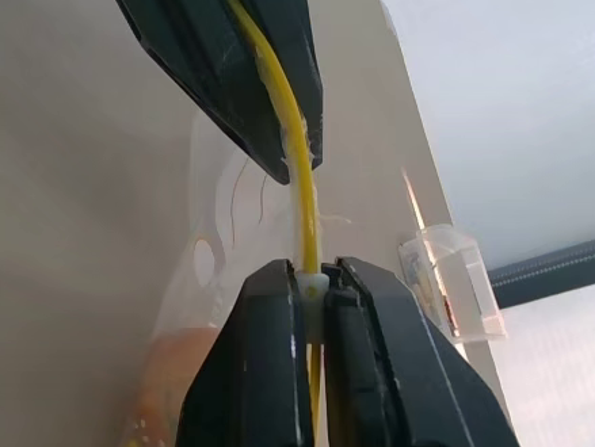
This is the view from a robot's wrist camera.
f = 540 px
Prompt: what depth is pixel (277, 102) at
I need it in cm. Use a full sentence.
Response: The distance between the lens and pixel (277, 102) is 9.6 centimetres.

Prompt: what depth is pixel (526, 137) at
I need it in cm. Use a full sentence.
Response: The distance between the lens and pixel (526, 137) is 83.8 centimetres.

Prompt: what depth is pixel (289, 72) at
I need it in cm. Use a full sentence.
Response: The distance between the lens and pixel (289, 72) is 10.0 centimetres.

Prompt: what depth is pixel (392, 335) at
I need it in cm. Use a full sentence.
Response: The distance between the lens and pixel (392, 335) is 6.9 centimetres.

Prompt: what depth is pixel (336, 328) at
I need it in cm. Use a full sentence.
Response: The distance between the lens and pixel (336, 328) is 7.5 centimetres.

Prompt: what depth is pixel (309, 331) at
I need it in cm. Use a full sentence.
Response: The distance between the lens and pixel (309, 331) is 8.6 centimetres.

